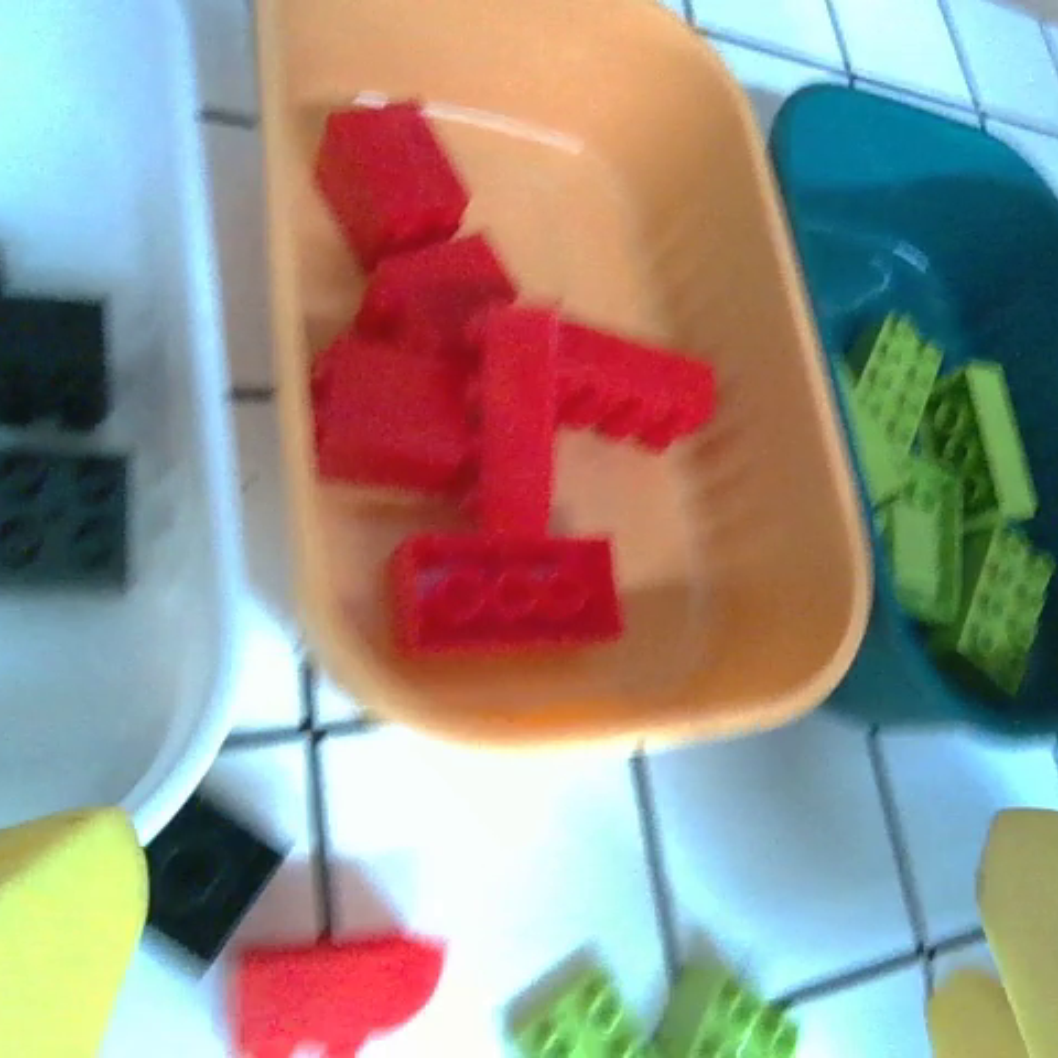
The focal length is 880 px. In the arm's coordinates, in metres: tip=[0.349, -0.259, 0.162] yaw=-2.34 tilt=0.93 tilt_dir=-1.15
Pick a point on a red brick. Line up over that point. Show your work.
Red brick: at (333, 986)
Where the gripper would land: (283, 862)
Offset right in the picture ≈ 0.008 m
Offset up in the picture ≈ -0.026 m
Picture right, in the arm's axes = (cos(yaw), sin(yaw)) = (cos(-2.34), sin(-2.34)) = (-0.696, -0.718)
Picture up, in the arm's axes = (-sin(yaw), cos(yaw)) = (0.718, -0.696)
Move = offset right × picture right + offset up × picture up = 0.008 × (-0.696, -0.718) + (-0.026) × (0.718, -0.696) = (-0.024, 0.012) m
New position = tip + move = (0.349, -0.259) + (-0.024, 0.012) = (0.325, -0.247) m
Distance to move = √((-0.024)² + 0.012²) = 0.027 m
Lined up to begin with (within 0.02 m)? 0.027 ≥ 0.02, so no
